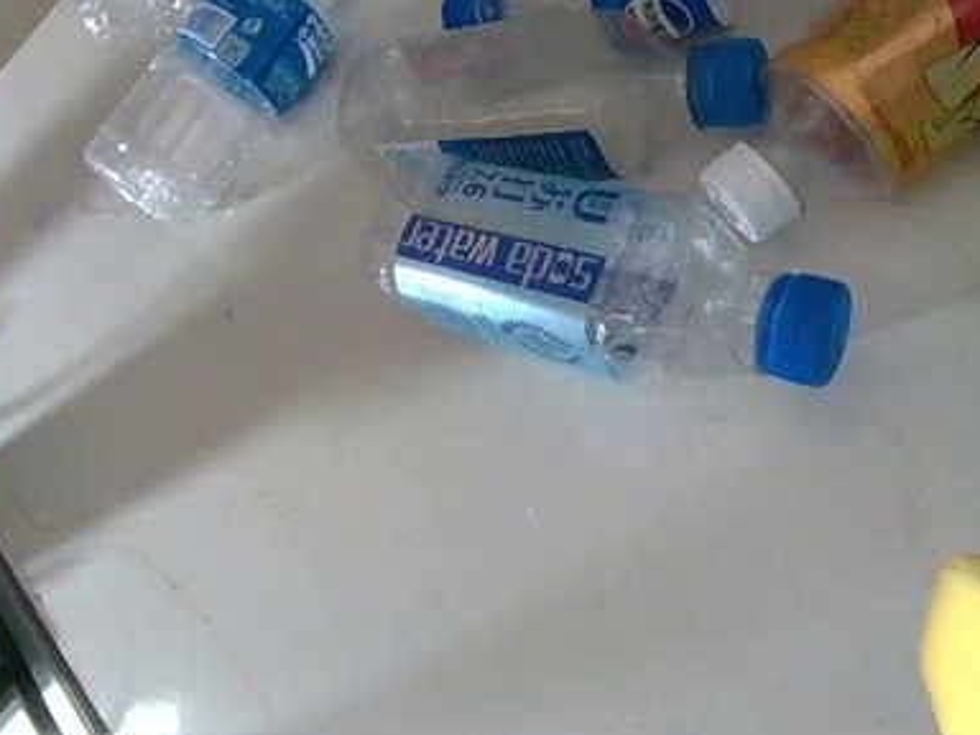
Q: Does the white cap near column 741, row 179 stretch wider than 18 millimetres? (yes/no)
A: yes
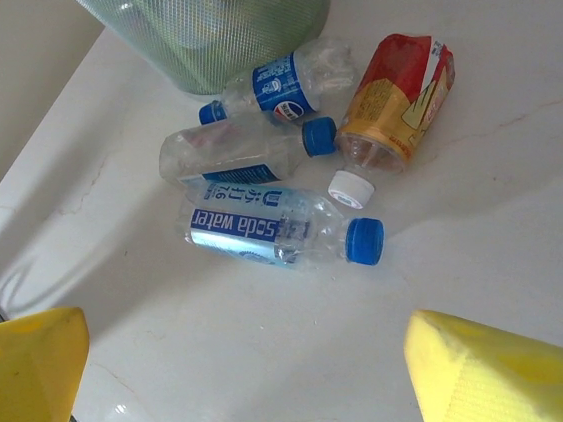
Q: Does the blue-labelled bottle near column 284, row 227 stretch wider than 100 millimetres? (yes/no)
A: no
